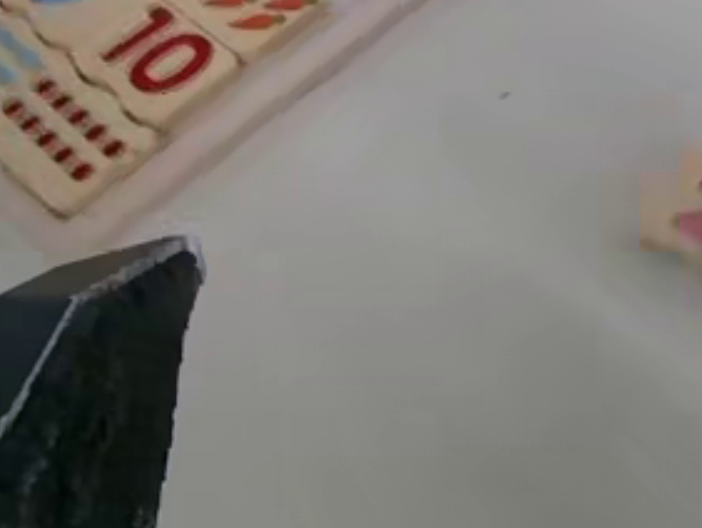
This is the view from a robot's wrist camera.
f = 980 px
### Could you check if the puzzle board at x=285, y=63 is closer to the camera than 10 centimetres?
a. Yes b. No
b

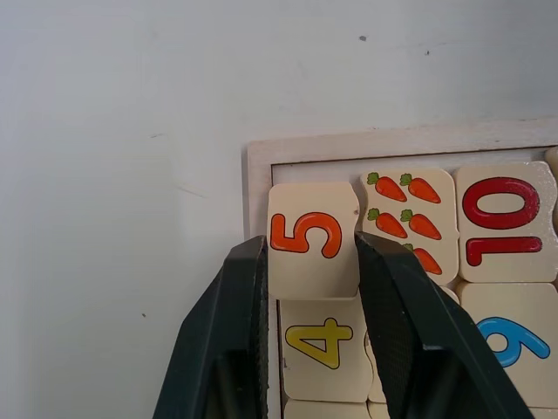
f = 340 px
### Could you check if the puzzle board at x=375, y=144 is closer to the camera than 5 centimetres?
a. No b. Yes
a

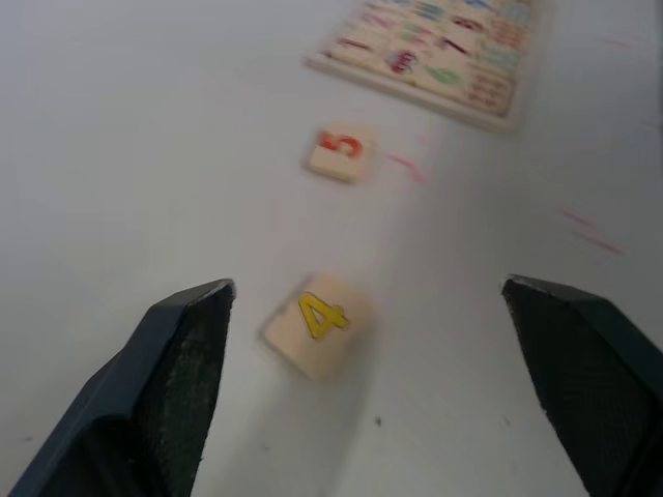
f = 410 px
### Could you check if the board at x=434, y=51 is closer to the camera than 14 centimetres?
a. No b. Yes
a

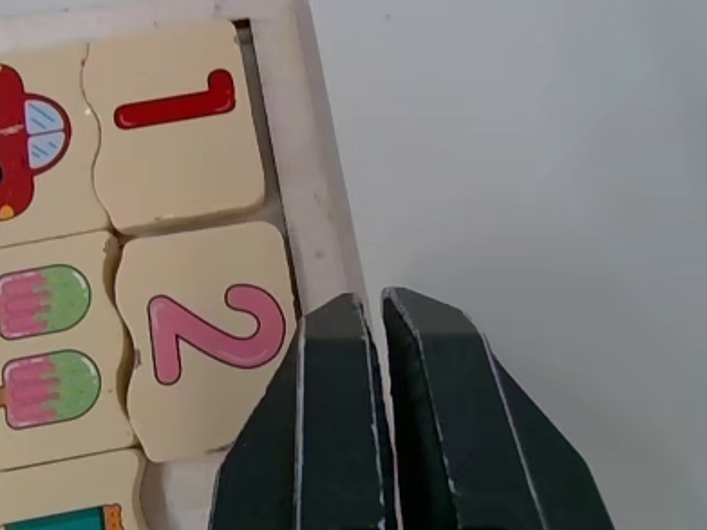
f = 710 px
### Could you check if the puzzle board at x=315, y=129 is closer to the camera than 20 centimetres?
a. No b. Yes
b

